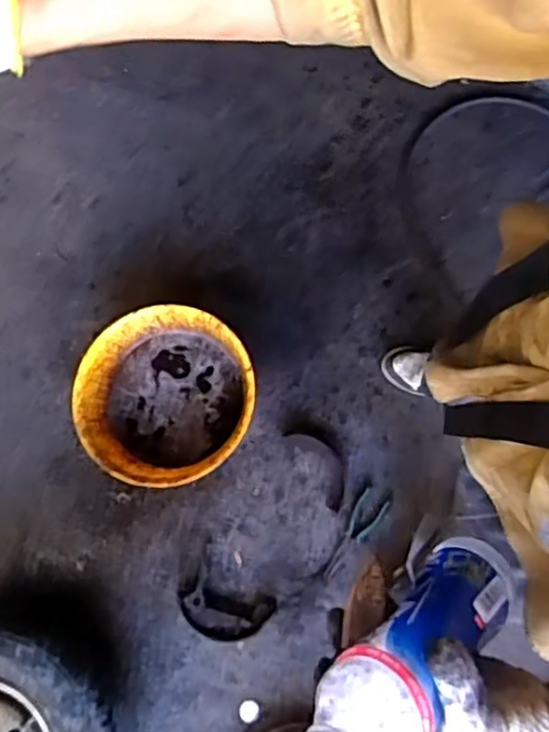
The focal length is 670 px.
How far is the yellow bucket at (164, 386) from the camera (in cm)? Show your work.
Edges: (70, 400), (257, 398)
Physical size parallel to the image plane: about 39.0 cm
Size in the image = sqrt((257 - 70)^2 + (400 - 398)^2) = 187 px
Depth = focal length * physical size / size in the image = 670 * 39.0 / 187 = 139.7 cm
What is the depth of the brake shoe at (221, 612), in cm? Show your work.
Edges: (178, 600), (276, 610)
Physical size parallel to the image plane: about 19.7 cm
Size in the image = sqrt((276 - 178)^2 + (610 - 600)^2) = 99 px
Depth = focal length * physical size / size in the image = 670 * 19.7 / 99 = 133.3 cm
